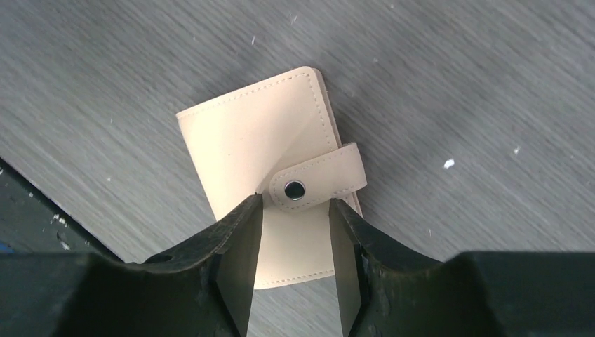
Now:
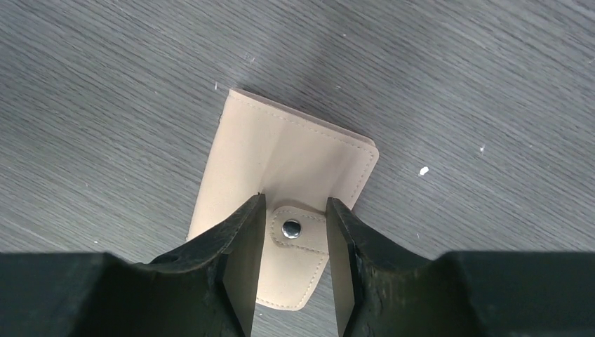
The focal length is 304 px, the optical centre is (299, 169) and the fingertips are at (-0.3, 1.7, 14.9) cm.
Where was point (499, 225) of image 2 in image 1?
[520, 237]
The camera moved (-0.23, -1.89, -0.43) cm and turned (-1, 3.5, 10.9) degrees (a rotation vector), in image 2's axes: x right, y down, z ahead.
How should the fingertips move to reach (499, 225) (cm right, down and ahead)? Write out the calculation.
Same point in image 1: (520, 237)
Lens distortion: small
Corrected for the turn = (520, 237) rotated by (1, -3.5, -10.9) degrees = (500, 189)
Parallax in y = 189 - 225 = -36 px
Pixels from centre = 189 - 169 = 20 px
Depth = (focal length * move down - pixels from centre * move ahead) / parallax = (304 * (-1.89) - 20 * (-0.43)) / (-36) = (-574.56 - (-8.6)) / (-36) = -565.96 / (-36) = 15.7 cm
Right of the camera = (x - centre x) * depth / focal length = (499 - 299) * 15.7 / 304 = 10.3 cm
Down from the camera = (y - centre y) * depth / focal length = (225 - 169) * 15.7 / 304 = 2.9 cm
Offset = (right, down, depth) - fingertips = (10.3, 2.9, 15.7) - (-0.3, 1.7, 14.9) = (10.6, 1.2, 0.8) cm
Would closing now pinch that exact spot? no
